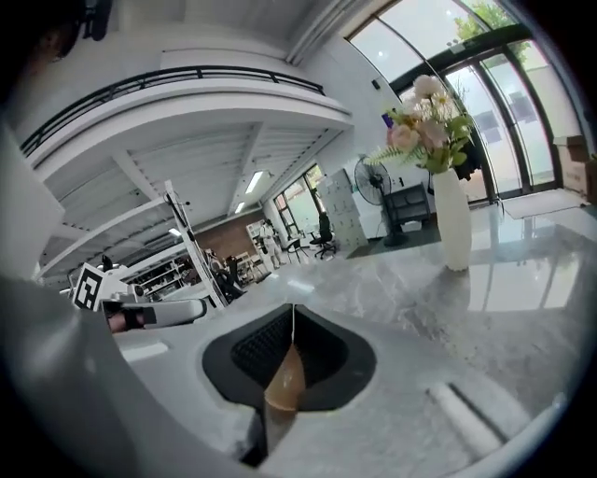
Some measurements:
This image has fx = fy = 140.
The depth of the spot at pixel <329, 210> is 3.52 m.
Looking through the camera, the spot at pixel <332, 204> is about 3.36 m away.
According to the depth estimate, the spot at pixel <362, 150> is 2.62 m from the camera.
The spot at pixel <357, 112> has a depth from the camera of 2.28 m.
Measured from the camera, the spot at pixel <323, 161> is 3.51 m away.
